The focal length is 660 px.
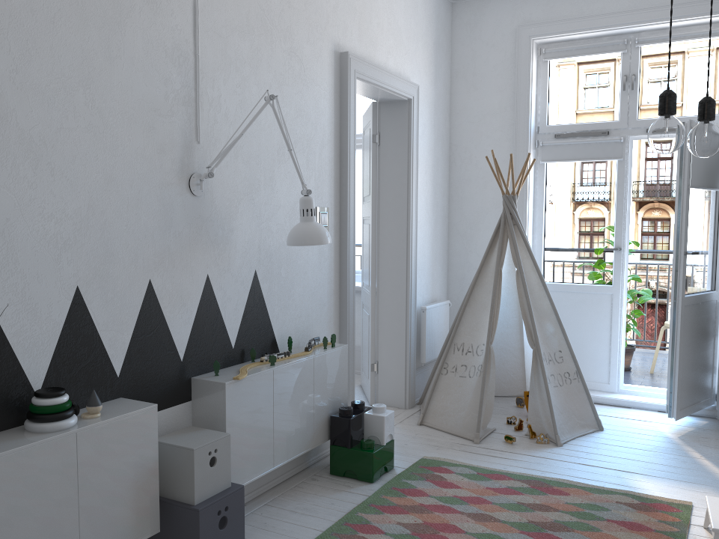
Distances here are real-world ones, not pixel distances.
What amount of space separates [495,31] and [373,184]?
1518 mm

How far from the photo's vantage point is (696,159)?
13.0ft

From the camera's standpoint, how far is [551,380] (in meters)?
3.96

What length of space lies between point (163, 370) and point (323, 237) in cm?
87

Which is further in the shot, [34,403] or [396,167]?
[396,167]

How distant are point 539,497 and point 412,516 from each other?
2.06 ft

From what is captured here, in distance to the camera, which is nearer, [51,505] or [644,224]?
[51,505]

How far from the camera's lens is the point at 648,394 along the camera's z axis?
461cm

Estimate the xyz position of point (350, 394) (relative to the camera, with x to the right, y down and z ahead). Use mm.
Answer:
(-50, 710, 3744)

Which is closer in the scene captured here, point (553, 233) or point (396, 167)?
point (396, 167)

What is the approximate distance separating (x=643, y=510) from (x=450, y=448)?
110cm

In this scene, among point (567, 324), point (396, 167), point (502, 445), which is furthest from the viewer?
point (567, 324)

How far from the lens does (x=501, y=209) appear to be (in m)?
4.92

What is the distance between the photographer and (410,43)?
4.39 metres

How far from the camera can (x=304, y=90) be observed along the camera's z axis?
130 inches

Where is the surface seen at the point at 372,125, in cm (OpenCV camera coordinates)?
(9, -96, 444)

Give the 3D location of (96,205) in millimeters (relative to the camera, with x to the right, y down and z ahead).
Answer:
(-882, -215, 2239)

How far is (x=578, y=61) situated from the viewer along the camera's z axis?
4.73 metres

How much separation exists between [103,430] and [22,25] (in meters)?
1.24

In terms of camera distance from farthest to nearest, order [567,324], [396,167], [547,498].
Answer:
[567,324] → [396,167] → [547,498]

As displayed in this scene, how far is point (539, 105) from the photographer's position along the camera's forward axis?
4.87 metres

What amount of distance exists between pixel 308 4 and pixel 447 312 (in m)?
2.44

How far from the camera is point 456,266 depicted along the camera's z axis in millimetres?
5105
